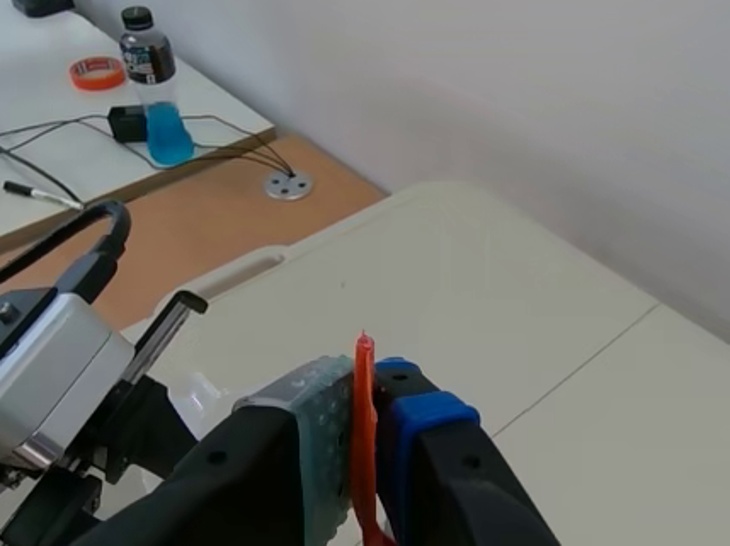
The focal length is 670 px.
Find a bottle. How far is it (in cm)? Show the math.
Location: (143, 46)
Endpoints: (134, 7), (178, 163)
Apparent size = sqrt((178 - 134)**2 + (163 - 7)**2) = 162 px
Physical size ~ 22.6 cm
Distance = focal length * physical size / apparent size = 670 * 22.6 / 162 = 93.5 cm
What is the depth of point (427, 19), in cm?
80.1
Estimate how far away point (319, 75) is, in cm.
101.7
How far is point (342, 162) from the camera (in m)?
1.09
